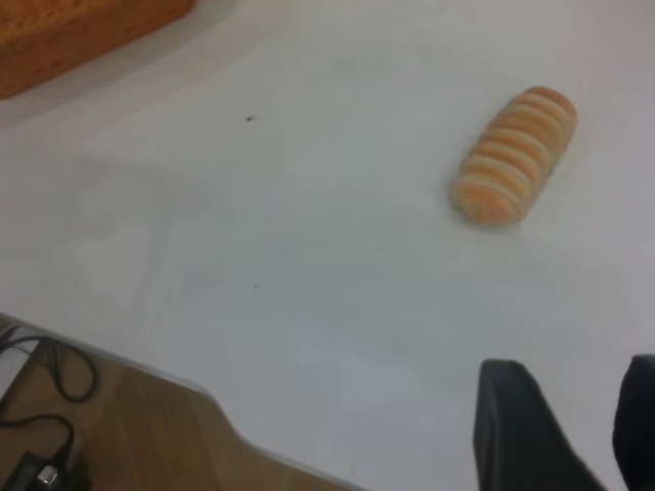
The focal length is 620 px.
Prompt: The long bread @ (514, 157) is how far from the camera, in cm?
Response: Somewhere near 48.7 centimetres.

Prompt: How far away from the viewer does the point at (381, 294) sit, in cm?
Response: Maybe 47.0 centimetres.

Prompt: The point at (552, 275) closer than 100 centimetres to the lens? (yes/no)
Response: yes

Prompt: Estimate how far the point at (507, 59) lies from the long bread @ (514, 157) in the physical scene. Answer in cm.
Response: Around 15.2 centimetres, point to point.

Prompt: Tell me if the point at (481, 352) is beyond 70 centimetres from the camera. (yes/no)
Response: no

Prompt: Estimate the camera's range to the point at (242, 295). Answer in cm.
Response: That's 47.0 centimetres.

